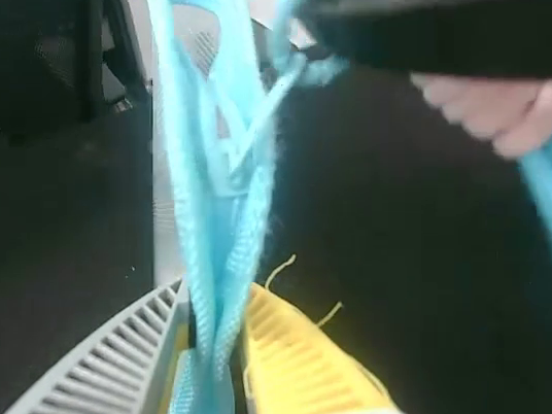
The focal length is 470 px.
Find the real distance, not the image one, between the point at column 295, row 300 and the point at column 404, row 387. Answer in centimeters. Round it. 8 cm
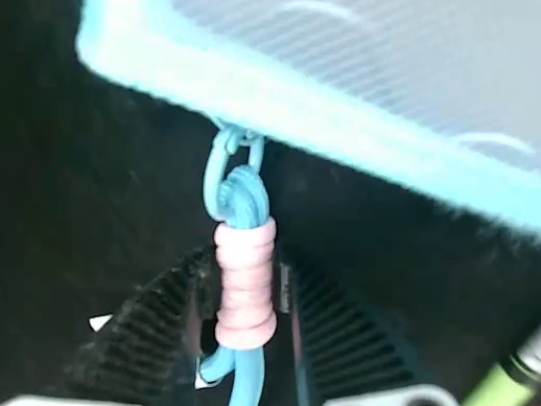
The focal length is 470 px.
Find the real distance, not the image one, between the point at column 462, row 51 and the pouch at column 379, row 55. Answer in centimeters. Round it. 2 cm
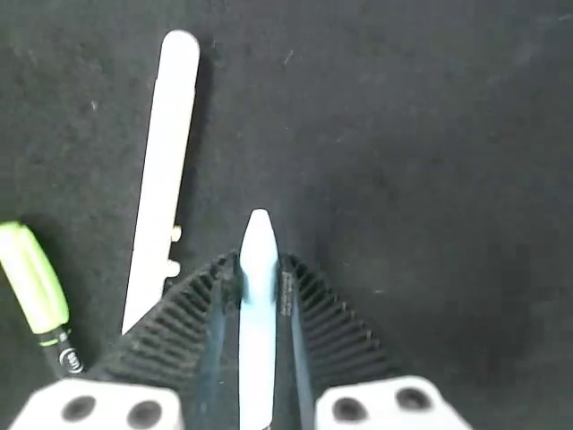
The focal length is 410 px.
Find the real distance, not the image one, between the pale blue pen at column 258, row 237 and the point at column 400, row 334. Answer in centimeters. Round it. 9 cm
